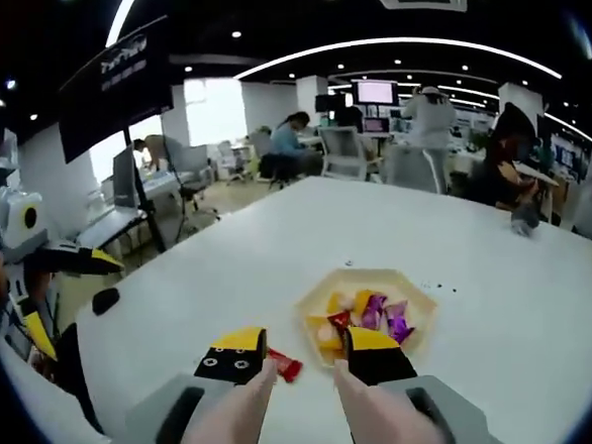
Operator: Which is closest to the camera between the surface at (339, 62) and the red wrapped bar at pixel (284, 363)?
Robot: The red wrapped bar at pixel (284, 363)
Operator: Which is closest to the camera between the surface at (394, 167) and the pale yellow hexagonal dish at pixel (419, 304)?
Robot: The pale yellow hexagonal dish at pixel (419, 304)
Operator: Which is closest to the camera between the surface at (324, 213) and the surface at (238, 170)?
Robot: The surface at (324, 213)
